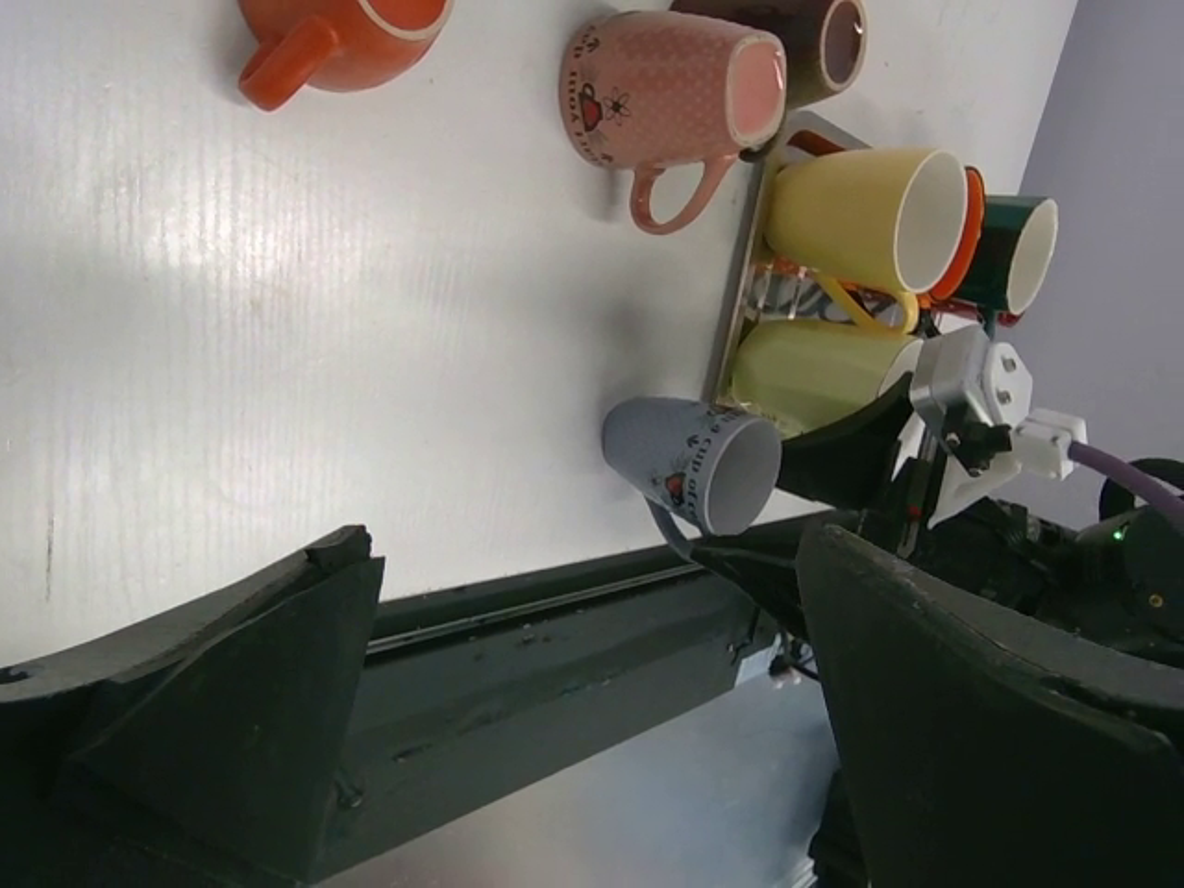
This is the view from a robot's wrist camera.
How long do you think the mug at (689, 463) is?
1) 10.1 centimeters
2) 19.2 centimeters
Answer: 1
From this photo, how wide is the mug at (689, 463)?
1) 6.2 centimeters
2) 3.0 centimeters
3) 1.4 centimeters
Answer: 1
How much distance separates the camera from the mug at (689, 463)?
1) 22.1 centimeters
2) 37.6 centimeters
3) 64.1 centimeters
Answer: 2
